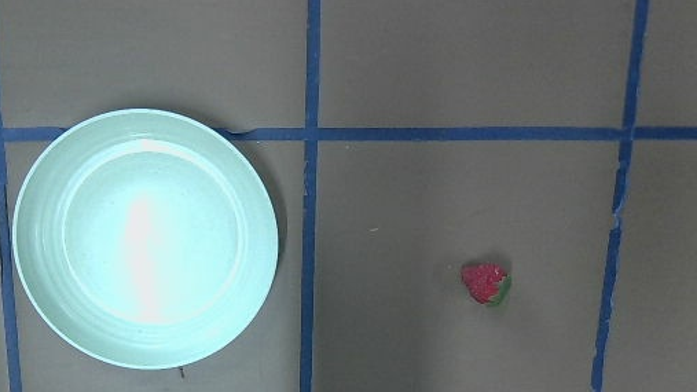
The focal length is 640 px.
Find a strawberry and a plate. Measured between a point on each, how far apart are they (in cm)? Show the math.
Strawberry: at (487, 281), depth: about 48.2 cm
Plate: at (145, 233), depth: about 49.6 cm
Offset across the image: about 26.1 cm
Depth offset = 49.6 - 48.2 = 1.4 cm
Total distance = sqrt(offset across the image^2 + depth offset^2) = sqrt(26.1^2 + 1.4^2) = 26.1 cm
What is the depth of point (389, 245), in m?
0.503
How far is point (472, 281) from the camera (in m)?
0.492
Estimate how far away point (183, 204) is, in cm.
49.0
